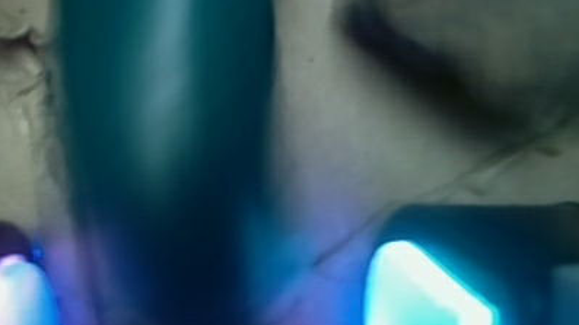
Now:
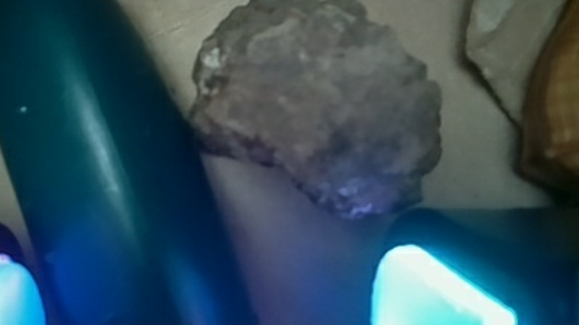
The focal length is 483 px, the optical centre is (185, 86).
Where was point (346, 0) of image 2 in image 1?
moved
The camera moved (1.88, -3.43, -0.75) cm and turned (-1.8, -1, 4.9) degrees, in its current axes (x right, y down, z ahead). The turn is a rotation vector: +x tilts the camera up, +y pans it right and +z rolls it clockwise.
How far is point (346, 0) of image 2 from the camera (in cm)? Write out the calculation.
Match in image 1: it moved, so can't triangulate
Depth by eye ≈ 5.8 cm
